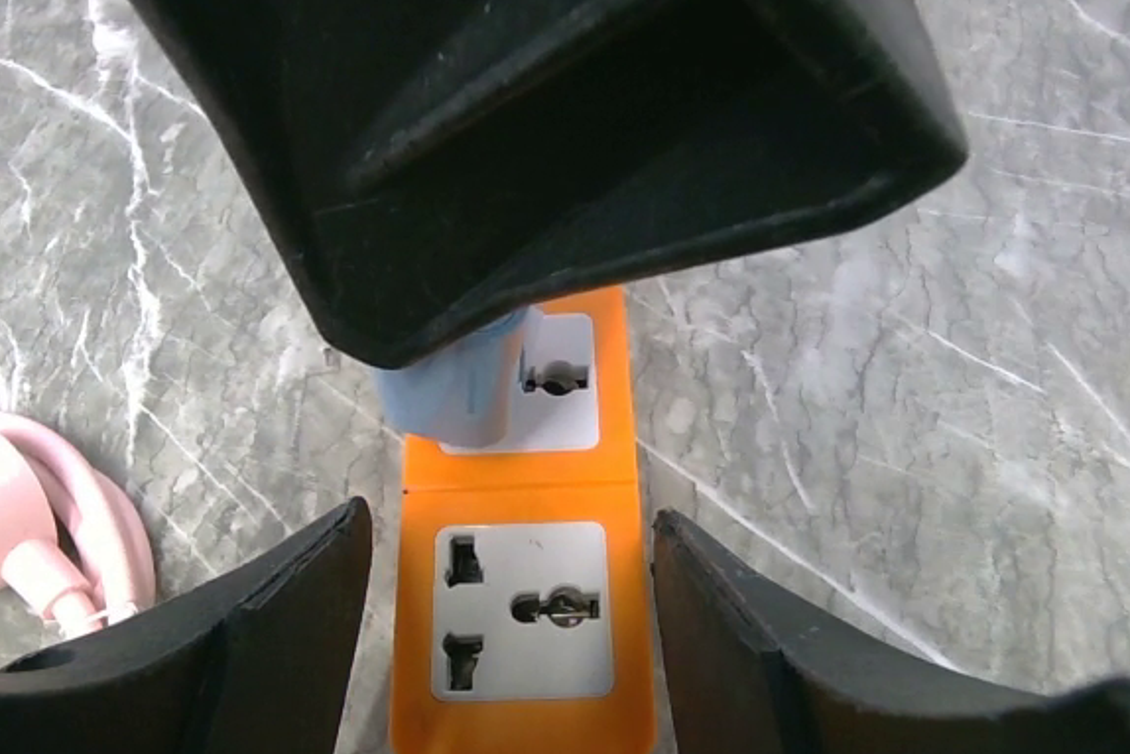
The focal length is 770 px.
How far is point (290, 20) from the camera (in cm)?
6.1
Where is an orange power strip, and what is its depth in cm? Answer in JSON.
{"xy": [457, 739], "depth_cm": 13.7}
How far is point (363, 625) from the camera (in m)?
0.177
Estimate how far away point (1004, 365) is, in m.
0.201
